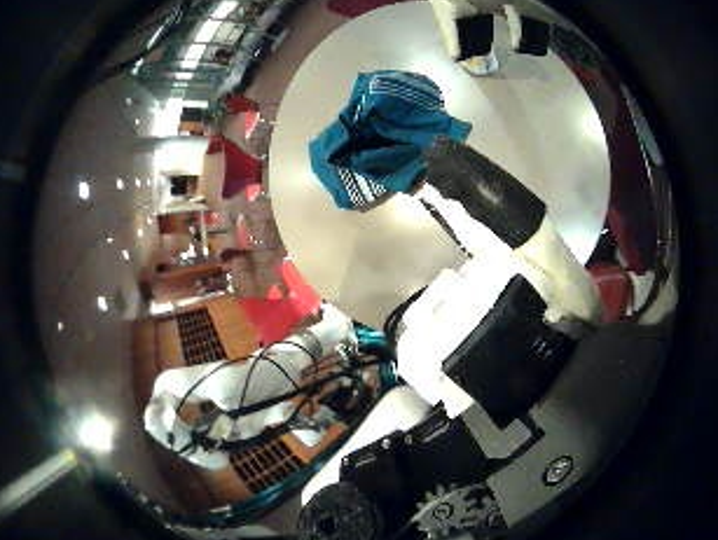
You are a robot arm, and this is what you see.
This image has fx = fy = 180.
Next: the surface at (321, 258) or the surface at (436, 225), which is closer to the camera?
The surface at (436, 225).
Next: the surface at (209, 218) or the surface at (321, 265), which is closer to the camera?
The surface at (321, 265).
Next: the surface at (258, 314) or the surface at (351, 277), which is closer to the camera?
The surface at (351, 277).
Report the depth value at the surface at (377, 183). In centimetres, please. Round it. Don't use digits.
Thirty-one centimetres.
Estimate how far the surface at (258, 314) lies from the surface at (321, 258) in the physical scene. In centimetres, please. Round it. Don't use digits.
Ninety-one centimetres.
